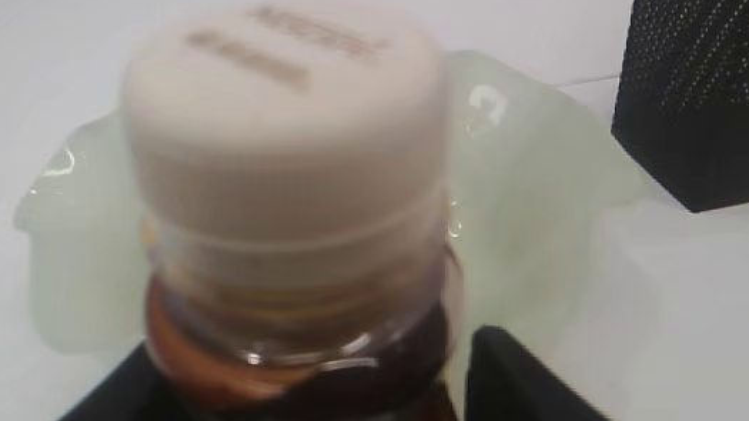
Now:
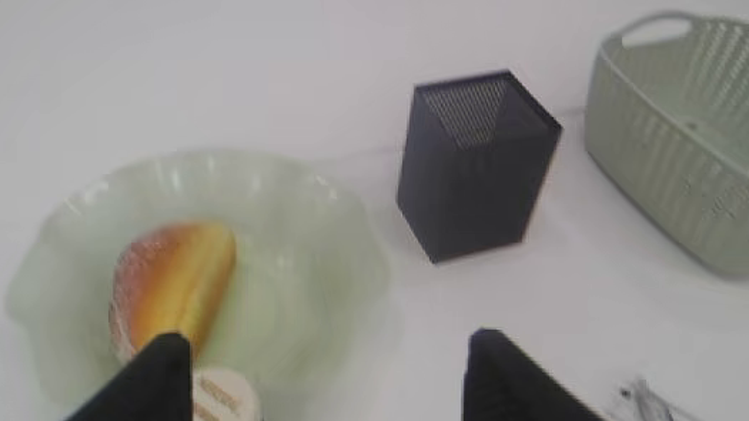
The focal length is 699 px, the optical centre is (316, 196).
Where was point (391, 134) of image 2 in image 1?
[589, 64]
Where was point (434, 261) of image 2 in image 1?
[690, 207]
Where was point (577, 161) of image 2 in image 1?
out of view
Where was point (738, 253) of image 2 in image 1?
out of view
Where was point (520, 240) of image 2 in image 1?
out of view
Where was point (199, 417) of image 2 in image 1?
[234, 78]
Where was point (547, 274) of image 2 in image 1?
out of view
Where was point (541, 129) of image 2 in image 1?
out of view
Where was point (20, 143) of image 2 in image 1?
[99, 81]
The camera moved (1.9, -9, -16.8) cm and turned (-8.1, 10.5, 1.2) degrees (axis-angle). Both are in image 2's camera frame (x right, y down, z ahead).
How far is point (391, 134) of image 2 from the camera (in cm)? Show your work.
Match in image 1: (589, 64)
Lens distortion: small
Without the rotation = (589, 64) rotated by (8.1, -10.5, -1.2) degrees = (453, -37)
Shift in y = -37 - 134 = -171 px
Pixels from centre = -37 - 196 = -233 px
Depth = (focal length * move down - pixels from centre * move ahead) / shift = (699 * (-9) - (-233) * (-16.8)) / (-171) = (-6291 - 3914.4) / (-171) = -10205.4 / (-171) = 59.7 cm
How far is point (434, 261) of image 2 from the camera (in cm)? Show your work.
Match in image 1: (690, 207)
Lens distortion: small
Without the rotation = (690, 207) rotated by (8.1, -10.5, -1.2) degrees = (540, 104)
Shift in y = 104 - 261 = -157 px
Pixels from centre = 104 - 196 = -92 px
Depth = (focal length * move down - pixels from centre * move ahead) / shift = (699 * (-9) - (-92) * (-16.8)) / (-157) = (-6291 - 1545.6) / (-157) = -7836.6 / (-157) = 49.9 cm
